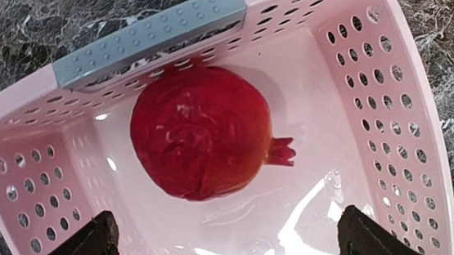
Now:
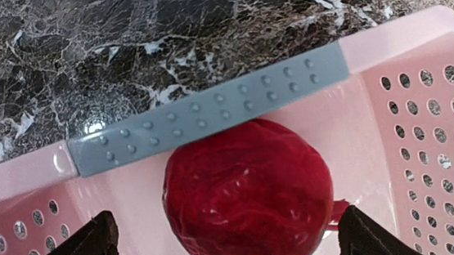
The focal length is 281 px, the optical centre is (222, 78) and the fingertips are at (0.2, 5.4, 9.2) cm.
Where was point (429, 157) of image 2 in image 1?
[375, 100]
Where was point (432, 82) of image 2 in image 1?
[361, 26]
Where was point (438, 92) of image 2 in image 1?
[368, 34]
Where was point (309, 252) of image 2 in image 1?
[246, 171]
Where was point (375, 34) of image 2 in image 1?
out of view
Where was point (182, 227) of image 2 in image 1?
[139, 146]
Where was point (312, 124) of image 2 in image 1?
[269, 79]
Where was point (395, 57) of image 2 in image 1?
out of view
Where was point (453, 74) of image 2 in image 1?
[375, 14]
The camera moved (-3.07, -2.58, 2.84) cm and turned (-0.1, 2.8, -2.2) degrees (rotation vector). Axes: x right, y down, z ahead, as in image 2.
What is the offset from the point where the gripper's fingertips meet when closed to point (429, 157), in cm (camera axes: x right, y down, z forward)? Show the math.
Match in image 1: (375, 100)
Lens distortion: too large to triangulate
Depth by eye: about 11.6 cm
Right of the camera: about 10.8 cm
Down from the camera: about 4.1 cm
Offset = (right, down, depth) - fingertips = (10.8, 4.1, 11.6) - (0.2, 5.4, 9.2) = (10.6, -1.3, 2.4) cm
Between the fingers? no
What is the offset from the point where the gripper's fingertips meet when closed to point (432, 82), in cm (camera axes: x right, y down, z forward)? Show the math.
Match in image 1: (361, 26)
Lens distortion: too large to triangulate
Depth by eye: about 10.4 cm
Right of the camera: about 9.6 cm
Down from the camera: about 0.2 cm
Offset = (right, down, depth) - fingertips = (9.6, 0.2, 10.4) - (0.2, 5.4, 9.2) = (9.4, -5.2, 1.2) cm
Between the fingers? no
